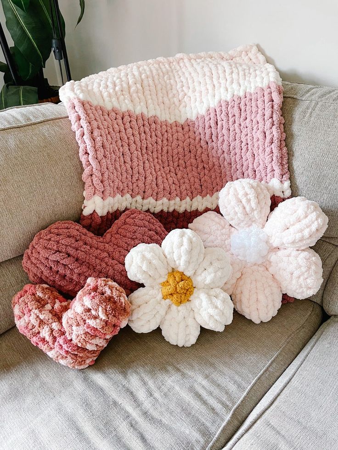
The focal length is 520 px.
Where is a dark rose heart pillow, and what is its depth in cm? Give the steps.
Position in the image: (88, 252)
Edges: (24, 268), (166, 231)
Size in pixels = √((166 - 24)² + (268 - 231)²) = 147 px
Actual size ≈ 43.0 cm
Depth = focal length · actual size / size in pixels = 520 · 43.0 / 147 = 152.1 cm
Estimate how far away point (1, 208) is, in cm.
149.4
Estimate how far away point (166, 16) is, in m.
2.14
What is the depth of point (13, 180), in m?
1.51
